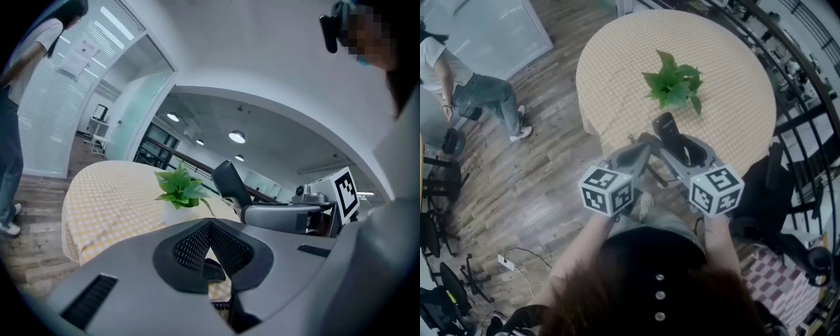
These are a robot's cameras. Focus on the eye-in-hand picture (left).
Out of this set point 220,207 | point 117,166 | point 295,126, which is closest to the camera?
point 117,166

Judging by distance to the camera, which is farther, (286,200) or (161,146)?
(286,200)

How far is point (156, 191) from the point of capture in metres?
0.471

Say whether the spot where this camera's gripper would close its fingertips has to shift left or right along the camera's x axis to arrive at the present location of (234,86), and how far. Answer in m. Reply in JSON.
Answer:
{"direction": "right", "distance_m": 0.360}

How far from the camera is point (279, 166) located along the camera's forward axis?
16.875ft

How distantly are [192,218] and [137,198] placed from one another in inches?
9.70

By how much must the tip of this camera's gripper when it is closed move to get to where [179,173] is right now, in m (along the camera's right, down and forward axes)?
(-0.101, -0.041, 0.190)

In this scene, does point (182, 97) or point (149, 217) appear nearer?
point (149, 217)

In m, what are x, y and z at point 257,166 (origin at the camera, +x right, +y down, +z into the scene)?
(2.788, -0.154, 5.437)

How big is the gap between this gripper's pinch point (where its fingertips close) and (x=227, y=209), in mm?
695

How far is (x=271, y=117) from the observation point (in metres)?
2.766

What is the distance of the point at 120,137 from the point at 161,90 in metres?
1.197

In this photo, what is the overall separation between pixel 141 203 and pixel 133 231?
14.6 centimetres

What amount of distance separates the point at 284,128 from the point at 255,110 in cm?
122.9

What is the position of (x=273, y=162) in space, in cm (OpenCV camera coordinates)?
(373.8, -34.9, 524.1)

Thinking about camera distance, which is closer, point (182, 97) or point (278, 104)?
point (278, 104)

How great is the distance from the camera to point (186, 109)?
4715 millimetres

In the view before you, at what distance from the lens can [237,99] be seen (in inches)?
52.14

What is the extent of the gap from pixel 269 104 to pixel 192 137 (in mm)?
4314

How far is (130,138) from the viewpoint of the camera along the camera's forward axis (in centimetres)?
136.4

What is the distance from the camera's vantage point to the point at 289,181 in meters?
4.974

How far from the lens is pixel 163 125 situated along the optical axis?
16.125 ft

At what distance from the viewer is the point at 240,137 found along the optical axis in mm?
2645

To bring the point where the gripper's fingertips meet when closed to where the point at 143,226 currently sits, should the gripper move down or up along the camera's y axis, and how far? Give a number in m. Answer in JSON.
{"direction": "down", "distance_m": 0.113}

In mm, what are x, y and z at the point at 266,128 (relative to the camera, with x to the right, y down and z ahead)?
(2212, -1579, 3378)

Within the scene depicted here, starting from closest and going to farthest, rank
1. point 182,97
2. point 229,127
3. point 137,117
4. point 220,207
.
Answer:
point 220,207, point 137,117, point 182,97, point 229,127

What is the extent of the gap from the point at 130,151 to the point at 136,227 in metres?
1.738
